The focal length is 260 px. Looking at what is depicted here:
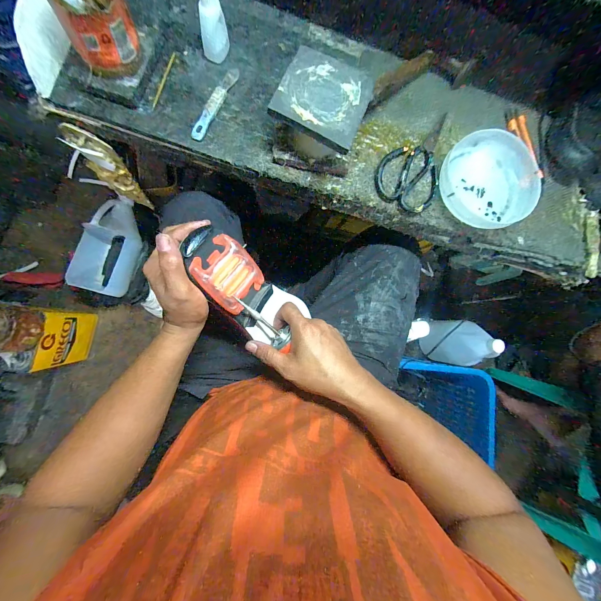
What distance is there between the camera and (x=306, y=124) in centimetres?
33.8

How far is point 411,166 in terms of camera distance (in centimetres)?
43.1

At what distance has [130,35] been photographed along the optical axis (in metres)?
0.34

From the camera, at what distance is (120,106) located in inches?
14.79

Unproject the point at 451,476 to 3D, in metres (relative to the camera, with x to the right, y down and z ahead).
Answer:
(0.169, 0.196, 0.295)

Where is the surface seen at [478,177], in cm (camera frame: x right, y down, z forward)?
(29.4, -20.3, 43.7)

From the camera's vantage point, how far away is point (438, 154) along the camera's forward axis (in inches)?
17.19

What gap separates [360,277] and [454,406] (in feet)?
2.06

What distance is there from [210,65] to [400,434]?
0.59 m

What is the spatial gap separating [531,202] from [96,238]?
1016mm

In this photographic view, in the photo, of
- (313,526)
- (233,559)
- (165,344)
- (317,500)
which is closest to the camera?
(233,559)

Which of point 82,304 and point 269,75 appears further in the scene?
point 82,304

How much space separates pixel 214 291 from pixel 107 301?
78.2 centimetres

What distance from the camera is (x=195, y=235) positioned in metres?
0.30

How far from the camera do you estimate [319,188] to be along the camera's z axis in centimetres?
41.4

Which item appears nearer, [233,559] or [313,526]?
[233,559]

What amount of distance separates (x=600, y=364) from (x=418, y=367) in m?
0.45

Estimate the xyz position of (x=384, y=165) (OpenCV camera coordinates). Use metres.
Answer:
(0.130, -0.210, 0.412)

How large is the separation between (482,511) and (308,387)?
0.22 m

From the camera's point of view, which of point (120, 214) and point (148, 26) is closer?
point (148, 26)

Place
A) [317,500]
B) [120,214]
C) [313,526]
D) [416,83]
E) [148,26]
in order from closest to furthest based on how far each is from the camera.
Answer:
[313,526] → [317,500] → [148,26] → [416,83] → [120,214]

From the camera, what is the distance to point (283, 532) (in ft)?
0.65

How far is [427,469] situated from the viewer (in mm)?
299
